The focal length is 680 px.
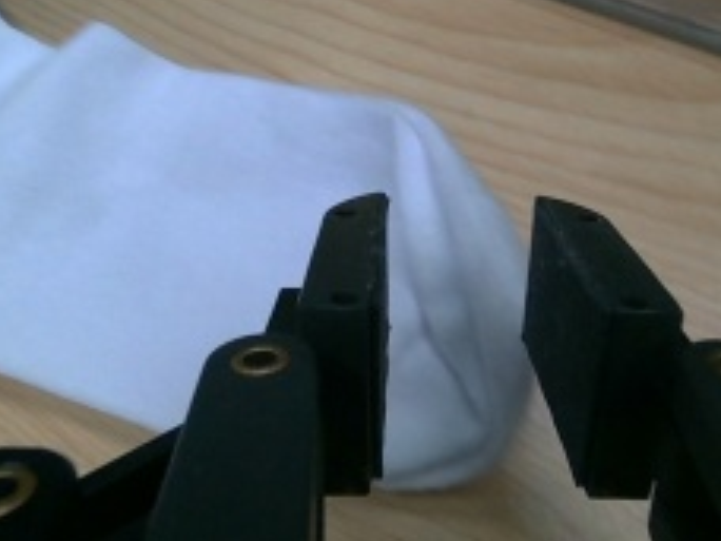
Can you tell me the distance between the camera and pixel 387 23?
7.40 inches

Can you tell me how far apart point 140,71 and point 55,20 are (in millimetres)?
45

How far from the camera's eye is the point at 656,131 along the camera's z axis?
160mm

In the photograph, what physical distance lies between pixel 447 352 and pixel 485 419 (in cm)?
1.4

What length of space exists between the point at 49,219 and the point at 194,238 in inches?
1.34

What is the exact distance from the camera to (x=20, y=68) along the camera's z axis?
18.5 centimetres

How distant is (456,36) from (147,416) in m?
0.13

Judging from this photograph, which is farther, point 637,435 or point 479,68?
point 479,68

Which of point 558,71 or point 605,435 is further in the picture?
point 558,71

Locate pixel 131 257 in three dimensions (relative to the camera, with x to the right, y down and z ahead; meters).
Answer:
(-0.049, -0.003, 0.149)

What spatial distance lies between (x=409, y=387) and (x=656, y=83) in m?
0.11

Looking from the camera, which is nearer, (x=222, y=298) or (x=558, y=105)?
(x=222, y=298)

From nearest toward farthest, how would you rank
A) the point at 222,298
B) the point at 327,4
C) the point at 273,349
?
1. the point at 273,349
2. the point at 222,298
3. the point at 327,4

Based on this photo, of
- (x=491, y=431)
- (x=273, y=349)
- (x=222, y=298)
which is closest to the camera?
(x=273, y=349)

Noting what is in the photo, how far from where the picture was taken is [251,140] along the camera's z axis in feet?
0.54

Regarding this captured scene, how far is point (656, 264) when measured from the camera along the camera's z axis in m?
0.14

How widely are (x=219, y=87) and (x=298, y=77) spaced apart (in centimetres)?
2.1

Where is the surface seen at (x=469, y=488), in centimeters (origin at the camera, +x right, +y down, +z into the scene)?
(2.0, 3.9, 12.4)

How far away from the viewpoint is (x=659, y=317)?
69 millimetres

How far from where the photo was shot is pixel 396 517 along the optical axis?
12.3 centimetres

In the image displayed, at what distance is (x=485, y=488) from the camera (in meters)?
0.12

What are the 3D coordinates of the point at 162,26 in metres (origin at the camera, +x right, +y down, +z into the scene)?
(-0.057, -0.070, 0.196)

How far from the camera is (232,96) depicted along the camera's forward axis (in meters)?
0.17
